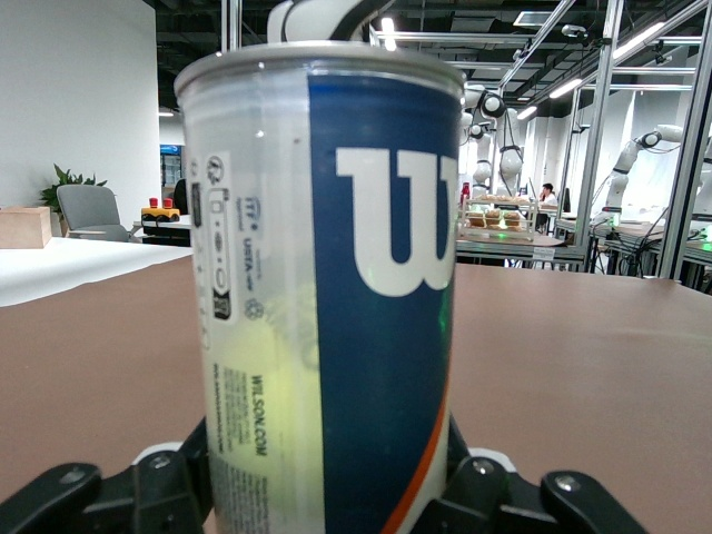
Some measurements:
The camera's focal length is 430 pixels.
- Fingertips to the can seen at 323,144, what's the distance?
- 4.7 in
